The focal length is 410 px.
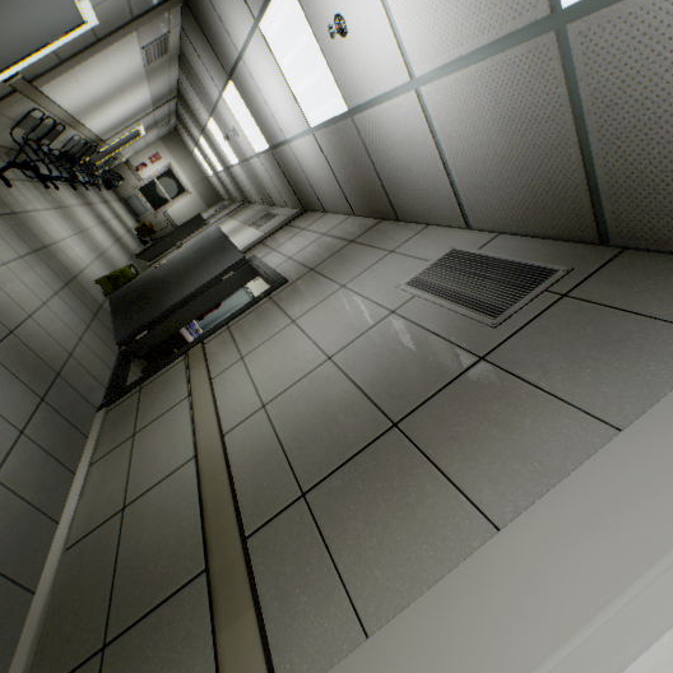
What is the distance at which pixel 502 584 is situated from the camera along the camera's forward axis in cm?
107

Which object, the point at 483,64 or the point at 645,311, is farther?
the point at 483,64

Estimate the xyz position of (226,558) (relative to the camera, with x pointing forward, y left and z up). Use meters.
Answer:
(1.57, 0.43, -0.87)

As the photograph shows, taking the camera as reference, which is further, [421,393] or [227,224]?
[227,224]

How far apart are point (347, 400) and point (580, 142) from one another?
5.09 ft

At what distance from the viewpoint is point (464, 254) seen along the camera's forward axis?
104 inches

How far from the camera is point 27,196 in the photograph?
5943 mm

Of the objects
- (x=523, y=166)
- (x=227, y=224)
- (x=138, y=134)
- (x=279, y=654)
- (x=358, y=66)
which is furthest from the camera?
(x=138, y=134)

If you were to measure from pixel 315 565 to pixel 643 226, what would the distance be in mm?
1902

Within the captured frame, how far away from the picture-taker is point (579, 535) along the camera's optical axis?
1.08 meters

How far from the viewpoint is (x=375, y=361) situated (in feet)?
7.27

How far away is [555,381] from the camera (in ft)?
5.05

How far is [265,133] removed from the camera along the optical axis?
5622 mm

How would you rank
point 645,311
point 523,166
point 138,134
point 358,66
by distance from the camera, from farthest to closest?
1. point 138,134
2. point 358,66
3. point 523,166
4. point 645,311

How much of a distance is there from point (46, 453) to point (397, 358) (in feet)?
8.27

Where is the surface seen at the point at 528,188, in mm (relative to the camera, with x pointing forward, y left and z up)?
(2187, -1006, 781)

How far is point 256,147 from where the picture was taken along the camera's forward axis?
257 inches

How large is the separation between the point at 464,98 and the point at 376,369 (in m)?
1.49

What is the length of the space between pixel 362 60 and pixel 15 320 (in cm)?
353

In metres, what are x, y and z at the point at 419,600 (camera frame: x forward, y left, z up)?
(1.14, -0.23, -0.74)

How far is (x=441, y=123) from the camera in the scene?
245 cm

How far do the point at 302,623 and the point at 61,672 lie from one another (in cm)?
112

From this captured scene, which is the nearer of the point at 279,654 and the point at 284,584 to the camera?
the point at 279,654
